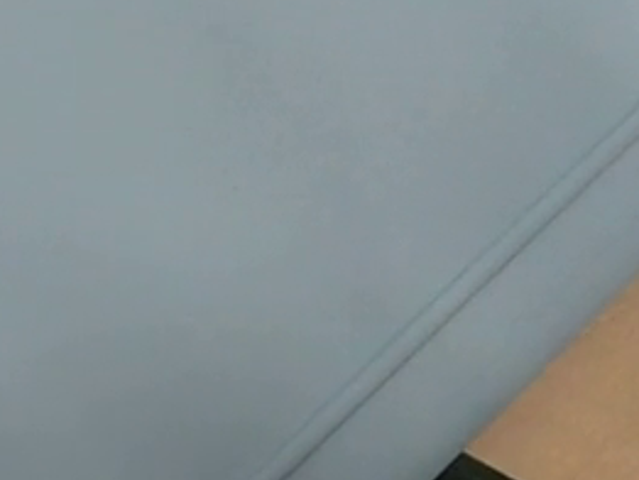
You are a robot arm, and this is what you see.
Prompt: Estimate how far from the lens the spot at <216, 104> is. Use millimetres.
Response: 113 mm

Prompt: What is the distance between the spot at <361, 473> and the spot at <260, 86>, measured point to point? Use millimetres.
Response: 41 mm

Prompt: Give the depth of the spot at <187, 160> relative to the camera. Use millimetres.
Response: 110 mm

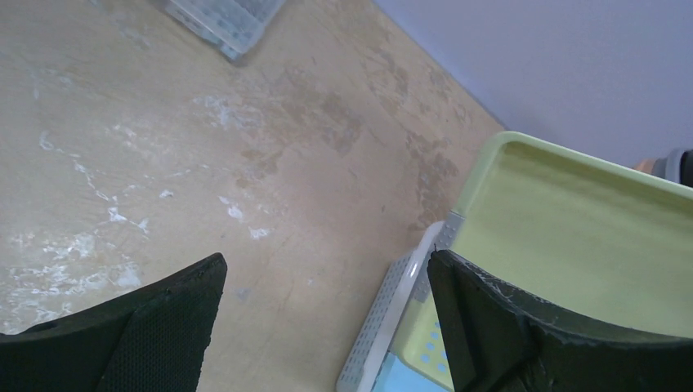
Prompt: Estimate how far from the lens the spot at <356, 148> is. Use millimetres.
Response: 515 mm

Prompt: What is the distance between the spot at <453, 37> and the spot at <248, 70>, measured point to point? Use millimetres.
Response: 393 mm

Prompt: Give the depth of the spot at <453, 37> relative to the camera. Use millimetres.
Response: 637 mm

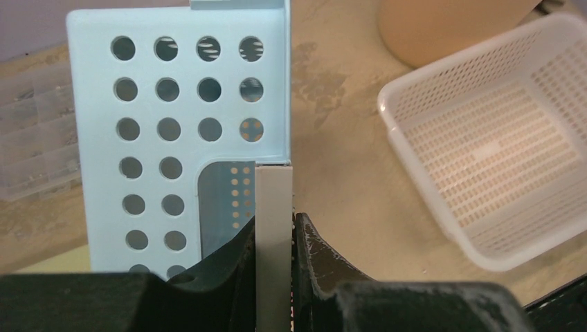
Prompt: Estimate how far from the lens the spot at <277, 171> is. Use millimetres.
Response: 105 mm

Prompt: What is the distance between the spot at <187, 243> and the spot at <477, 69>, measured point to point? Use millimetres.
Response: 484 mm

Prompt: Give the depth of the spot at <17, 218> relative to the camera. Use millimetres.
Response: 440 mm

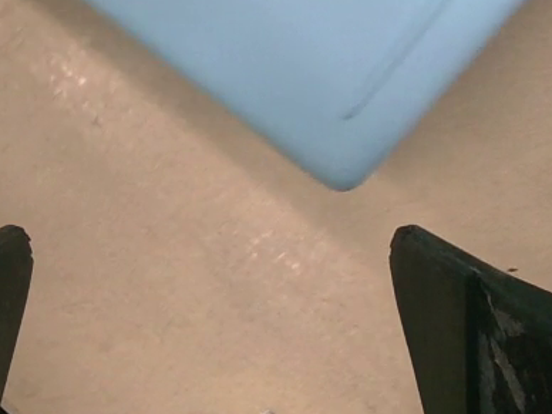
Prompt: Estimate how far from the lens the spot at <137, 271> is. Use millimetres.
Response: 254 mm

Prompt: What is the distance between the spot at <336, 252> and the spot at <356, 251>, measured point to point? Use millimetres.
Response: 7 mm

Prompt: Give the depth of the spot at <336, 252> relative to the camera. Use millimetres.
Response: 241 mm

